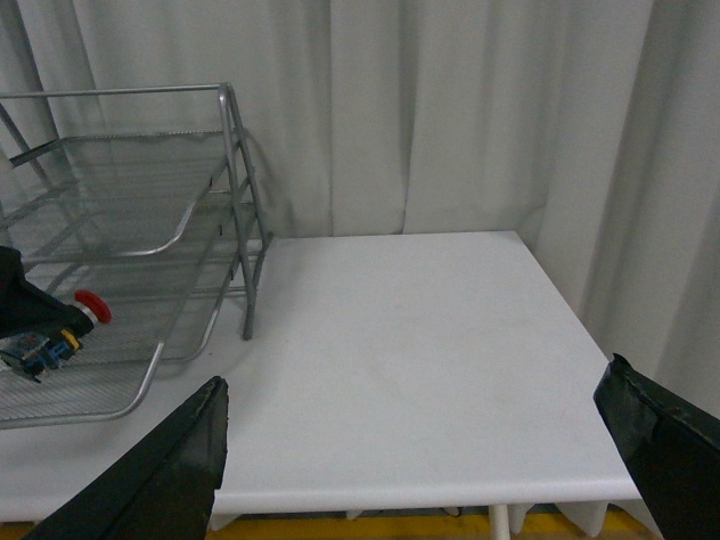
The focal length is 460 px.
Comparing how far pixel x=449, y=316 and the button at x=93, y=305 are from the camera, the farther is pixel x=449, y=316.
